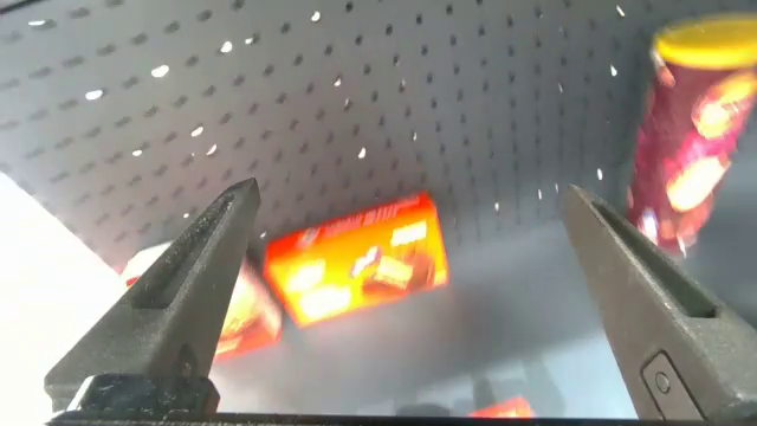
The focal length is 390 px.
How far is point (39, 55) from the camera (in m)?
0.275
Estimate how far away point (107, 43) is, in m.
0.277
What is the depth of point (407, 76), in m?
0.335
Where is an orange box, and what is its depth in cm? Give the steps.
Pixel: (353, 264)
Opposite edges: (274, 288), (442, 236)
Size in the image = sqrt((442 - 274)^2 + (288 - 236)^2) = 176 px
Actual size ≈ 17.7 cm
Distance = focal length * actual size / size in the image = 390 * 17.7 / 176 = 39.2 cm
